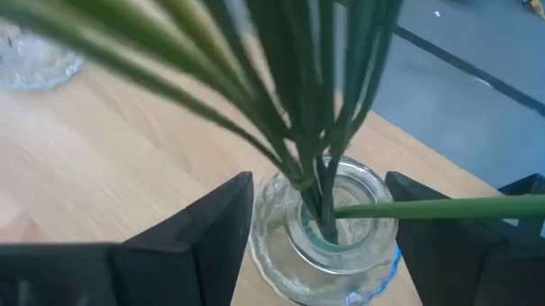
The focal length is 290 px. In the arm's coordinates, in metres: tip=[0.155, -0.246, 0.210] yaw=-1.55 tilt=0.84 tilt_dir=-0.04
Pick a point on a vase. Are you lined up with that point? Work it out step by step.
Vase: pixel (321, 273)
Spot straight below the gripper: (314, 192)
Error right in the image ≈ 0.003 m
Error up in the image ≈ -0.027 m
Image right, in the arm's axes = (cos(yaw), sin(yaw)) = (cos(-1.55), sin(-1.55)) = (0.021, -1.000)
Image up, in the arm's axes = (-sin(yaw), cos(yaw)) = (1.000, 0.021)
Move = error right × image right + error up × image up = 0.003 × (0.021, -1.000) + (-0.027) × (1.000, 0.021) = (-0.027, -0.004) m
New position = tip + move = (0.155, -0.246) + (-0.027, -0.004) = (0.128, -0.250) m
Distance to move = √((-0.027)² + (-0.004)²) = 0.027 m
Lined up (within 0.02 m)? 0.027 ≥ 0.02, so no
